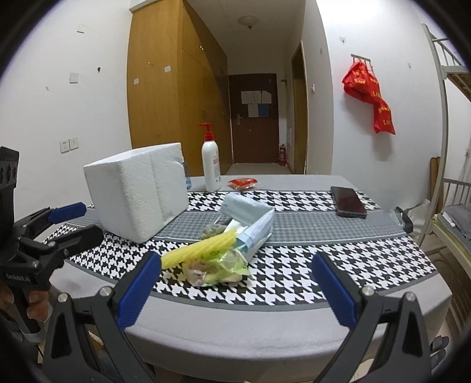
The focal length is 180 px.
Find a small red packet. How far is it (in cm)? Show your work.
Position in the image: (239, 184)
Edge pixels: (229, 184), (255, 184)
Size in the image = 255 - 229 = 26 px
Physical size ≈ 8.0 cm
Depth = focal length × physical size / size in the image = 180 × 8.0 / 26 = 55.4 cm
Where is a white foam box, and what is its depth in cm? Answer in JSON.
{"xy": [138, 188], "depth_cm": 28.0}
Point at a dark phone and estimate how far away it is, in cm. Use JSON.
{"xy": [349, 205], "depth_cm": 37.0}
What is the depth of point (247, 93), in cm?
341.1
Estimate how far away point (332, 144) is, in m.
1.226
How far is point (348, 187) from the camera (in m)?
0.503
